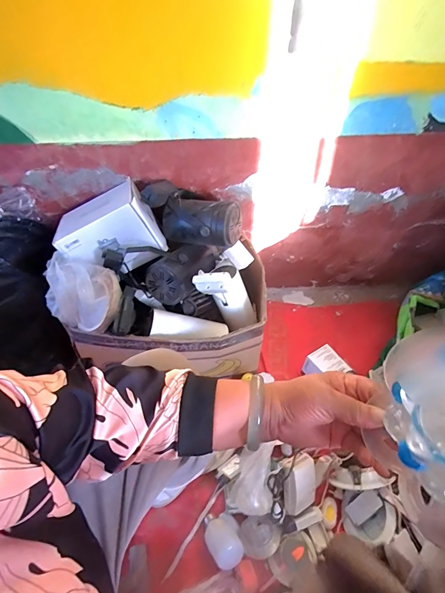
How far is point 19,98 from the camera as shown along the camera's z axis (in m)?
0.62

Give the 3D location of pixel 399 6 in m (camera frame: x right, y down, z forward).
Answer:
(0.293, -0.481, 0.548)

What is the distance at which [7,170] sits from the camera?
0.75 m

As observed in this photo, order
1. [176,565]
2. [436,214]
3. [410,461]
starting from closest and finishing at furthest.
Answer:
[410,461], [176,565], [436,214]

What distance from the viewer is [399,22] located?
564mm

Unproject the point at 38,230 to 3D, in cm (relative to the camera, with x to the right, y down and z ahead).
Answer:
(-45.6, -16.3, 81.9)

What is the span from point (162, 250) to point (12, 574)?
1.990 ft

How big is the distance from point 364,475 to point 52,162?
0.95 metres

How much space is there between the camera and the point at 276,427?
325 mm

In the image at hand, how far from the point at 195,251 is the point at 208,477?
52.9 cm

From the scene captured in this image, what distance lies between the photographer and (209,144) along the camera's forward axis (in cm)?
70.2

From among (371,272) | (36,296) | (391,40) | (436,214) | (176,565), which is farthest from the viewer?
(371,272)

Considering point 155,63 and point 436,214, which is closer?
point 155,63

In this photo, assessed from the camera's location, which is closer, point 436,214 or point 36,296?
point 36,296

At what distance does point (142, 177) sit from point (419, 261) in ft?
2.80

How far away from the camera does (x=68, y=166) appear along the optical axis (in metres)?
0.74

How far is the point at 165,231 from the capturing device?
775mm

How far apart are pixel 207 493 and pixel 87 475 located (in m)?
0.50

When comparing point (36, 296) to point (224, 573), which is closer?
point (224, 573)

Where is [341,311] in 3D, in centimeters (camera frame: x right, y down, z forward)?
(38.8, 5.0, 108.0)

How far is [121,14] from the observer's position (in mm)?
507

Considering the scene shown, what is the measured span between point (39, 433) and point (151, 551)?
1.999 ft

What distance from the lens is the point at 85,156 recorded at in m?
0.72
